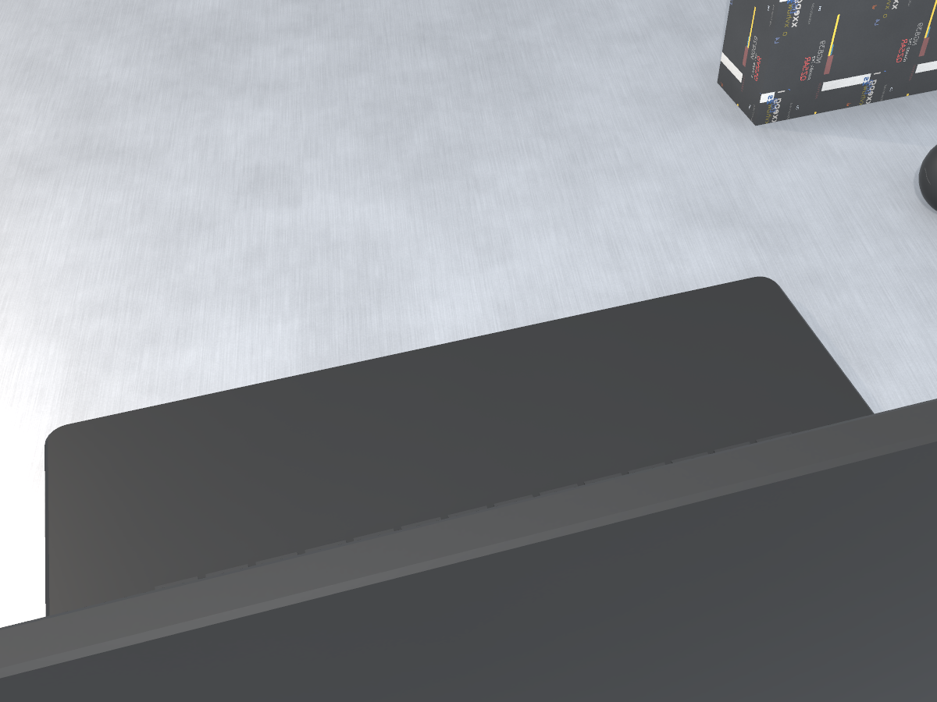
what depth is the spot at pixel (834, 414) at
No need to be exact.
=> approx. 0.46 m
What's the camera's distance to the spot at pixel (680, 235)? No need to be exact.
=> approx. 0.56 m
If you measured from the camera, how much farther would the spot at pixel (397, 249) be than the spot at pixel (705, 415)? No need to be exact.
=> approx. 0.10 m
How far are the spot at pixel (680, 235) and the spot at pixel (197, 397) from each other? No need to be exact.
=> approx. 0.26 m
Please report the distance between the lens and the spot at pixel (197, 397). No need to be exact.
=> approx. 0.47 m
